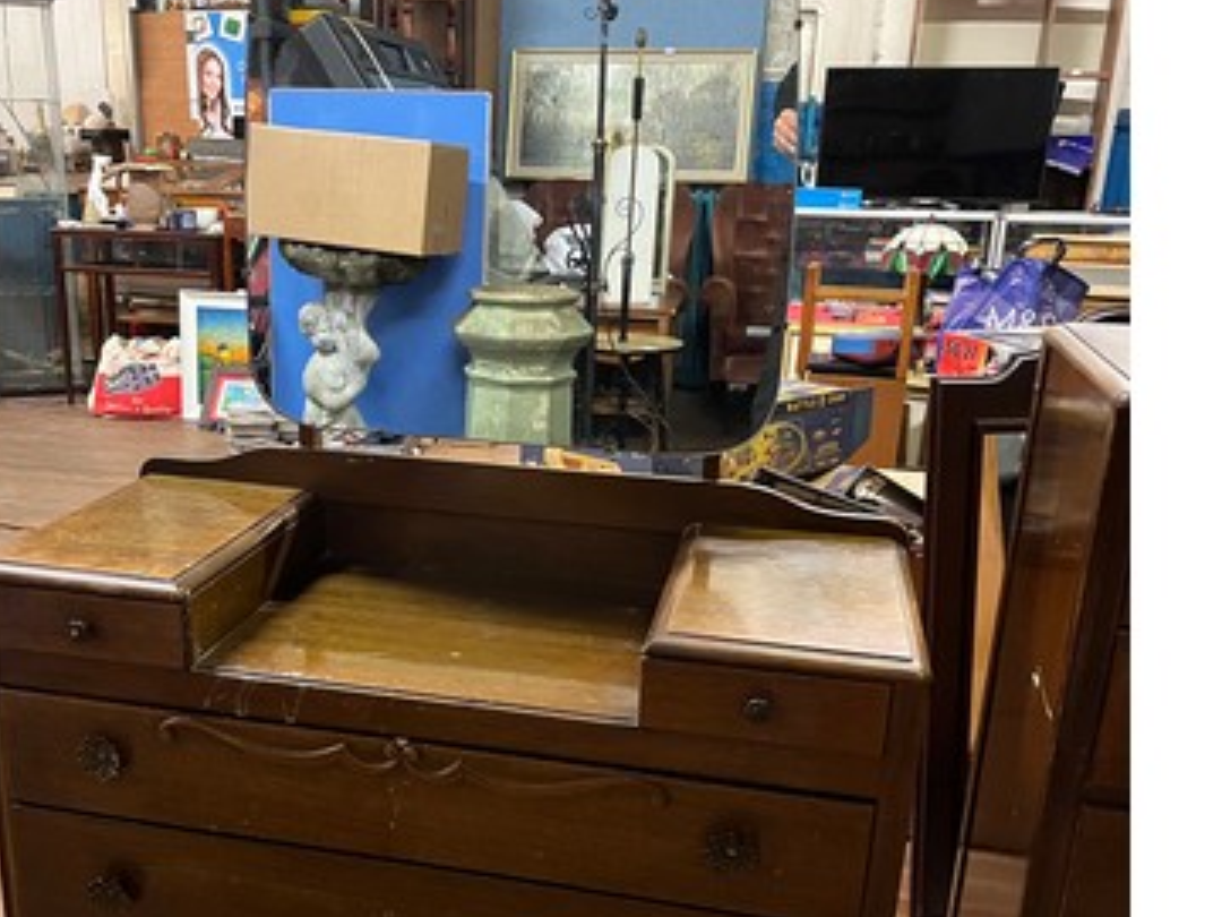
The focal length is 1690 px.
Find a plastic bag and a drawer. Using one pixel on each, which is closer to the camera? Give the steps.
Plastic bag: pixel (1016, 293), depth ≈ 394.0 cm
Drawer: pixel (446, 806), depth ≈ 202.8 cm
Depths: 202.8 < 394.0
Closer to the camera: drawer
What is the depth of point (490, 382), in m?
2.355
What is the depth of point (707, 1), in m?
2.176
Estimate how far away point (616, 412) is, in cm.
234.8
